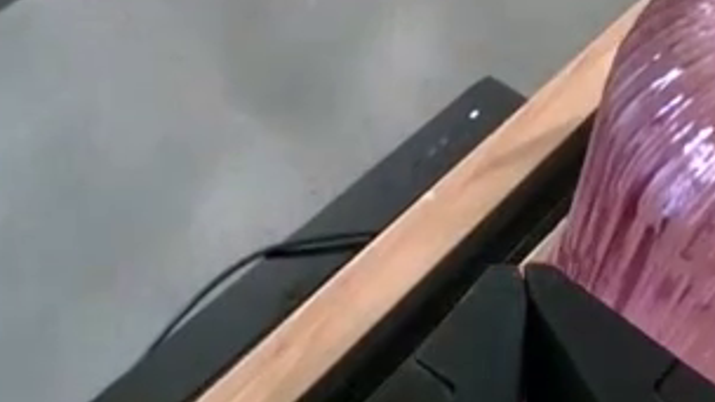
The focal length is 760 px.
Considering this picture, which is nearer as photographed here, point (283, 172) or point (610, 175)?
point (610, 175)

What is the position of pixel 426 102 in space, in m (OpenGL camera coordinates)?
(0.125, 0.175, -1.338)

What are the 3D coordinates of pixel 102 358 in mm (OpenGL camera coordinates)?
(-364, -227, -1169)

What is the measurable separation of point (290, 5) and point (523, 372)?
1.48 meters

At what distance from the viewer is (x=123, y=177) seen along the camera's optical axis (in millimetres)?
1332

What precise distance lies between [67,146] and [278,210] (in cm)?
40.6

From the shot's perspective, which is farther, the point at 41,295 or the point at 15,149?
the point at 15,149

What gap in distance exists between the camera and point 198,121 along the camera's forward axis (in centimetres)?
137.6

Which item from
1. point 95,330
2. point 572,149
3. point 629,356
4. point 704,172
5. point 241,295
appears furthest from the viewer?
point 95,330

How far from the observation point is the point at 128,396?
598 mm

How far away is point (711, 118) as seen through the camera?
9.2 centimetres

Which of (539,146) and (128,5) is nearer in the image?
(539,146)

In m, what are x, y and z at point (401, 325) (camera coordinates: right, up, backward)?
(0.012, -0.034, -0.209)

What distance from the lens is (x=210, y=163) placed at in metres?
1.33

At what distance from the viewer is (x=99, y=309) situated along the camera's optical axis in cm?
121.1

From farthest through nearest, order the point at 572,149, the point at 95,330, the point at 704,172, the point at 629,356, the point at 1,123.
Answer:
the point at 1,123, the point at 95,330, the point at 572,149, the point at 704,172, the point at 629,356

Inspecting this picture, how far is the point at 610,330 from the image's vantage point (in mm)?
80

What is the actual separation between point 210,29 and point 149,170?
0.32 metres

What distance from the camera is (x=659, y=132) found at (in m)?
0.10

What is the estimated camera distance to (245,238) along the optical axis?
1.24 meters

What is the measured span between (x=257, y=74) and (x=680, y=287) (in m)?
1.35

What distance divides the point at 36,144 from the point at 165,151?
23.2 centimetres

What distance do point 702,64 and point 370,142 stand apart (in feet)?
3.99
